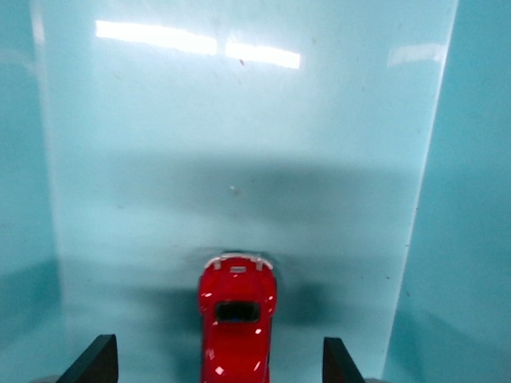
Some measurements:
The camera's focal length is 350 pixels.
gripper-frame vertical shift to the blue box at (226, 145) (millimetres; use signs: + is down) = -97
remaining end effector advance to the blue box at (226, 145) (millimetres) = 46
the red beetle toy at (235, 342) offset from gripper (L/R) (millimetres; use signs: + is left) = -5
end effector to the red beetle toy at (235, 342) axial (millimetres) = 27
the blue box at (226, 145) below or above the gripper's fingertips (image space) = above
